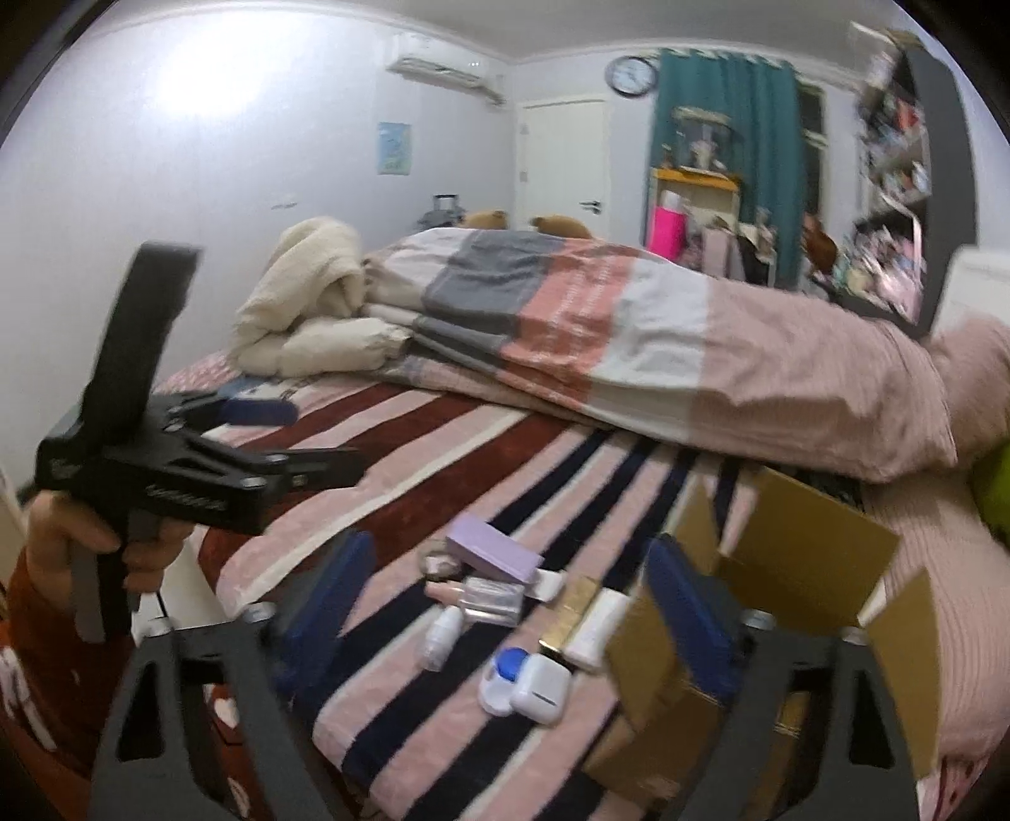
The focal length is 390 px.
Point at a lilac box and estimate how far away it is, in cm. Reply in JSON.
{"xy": [494, 554], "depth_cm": 34.4}
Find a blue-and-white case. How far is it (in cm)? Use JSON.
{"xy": [495, 693], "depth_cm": 24.6}
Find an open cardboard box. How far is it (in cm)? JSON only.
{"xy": [783, 569], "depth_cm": 21.2}
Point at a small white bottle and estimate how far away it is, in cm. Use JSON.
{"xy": [442, 629], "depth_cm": 28.7}
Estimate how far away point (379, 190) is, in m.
2.176
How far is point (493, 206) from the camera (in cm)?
298.5
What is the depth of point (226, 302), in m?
1.704
